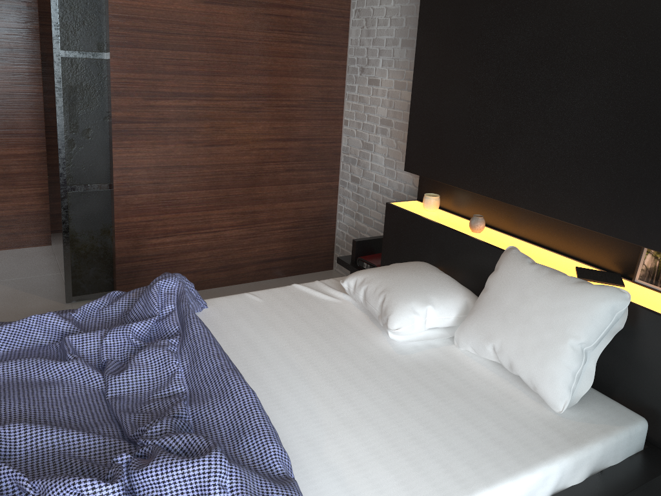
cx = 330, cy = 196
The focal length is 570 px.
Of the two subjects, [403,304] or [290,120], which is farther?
[290,120]

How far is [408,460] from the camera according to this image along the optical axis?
158 cm

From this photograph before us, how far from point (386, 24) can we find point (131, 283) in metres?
2.19

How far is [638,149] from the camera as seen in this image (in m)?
1.97

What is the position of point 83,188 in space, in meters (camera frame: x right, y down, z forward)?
(-1.41, -0.05, 3.25)

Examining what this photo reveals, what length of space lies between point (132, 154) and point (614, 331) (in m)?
2.57

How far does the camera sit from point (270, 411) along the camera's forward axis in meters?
1.76

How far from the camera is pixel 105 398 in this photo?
1672 millimetres

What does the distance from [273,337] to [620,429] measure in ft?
4.02

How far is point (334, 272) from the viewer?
4136mm

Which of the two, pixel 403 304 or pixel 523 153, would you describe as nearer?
pixel 403 304

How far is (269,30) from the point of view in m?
3.50

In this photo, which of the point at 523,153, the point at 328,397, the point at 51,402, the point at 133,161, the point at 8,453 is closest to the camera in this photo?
the point at 8,453

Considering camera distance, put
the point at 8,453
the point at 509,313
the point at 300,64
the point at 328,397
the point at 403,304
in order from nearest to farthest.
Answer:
the point at 8,453 → the point at 328,397 → the point at 509,313 → the point at 403,304 → the point at 300,64

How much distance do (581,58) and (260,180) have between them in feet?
7.04

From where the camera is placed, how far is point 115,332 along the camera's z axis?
6.11ft

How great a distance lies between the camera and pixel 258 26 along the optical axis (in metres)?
3.46

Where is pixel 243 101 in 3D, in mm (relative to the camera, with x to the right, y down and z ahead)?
(-540, -593, 3521)

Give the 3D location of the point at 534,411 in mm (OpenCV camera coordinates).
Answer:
(662, 693, 1848)

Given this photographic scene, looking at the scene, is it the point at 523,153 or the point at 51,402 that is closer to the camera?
the point at 51,402

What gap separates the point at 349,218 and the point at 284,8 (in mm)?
1439

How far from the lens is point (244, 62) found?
11.4 ft

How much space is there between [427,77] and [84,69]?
1.85 meters
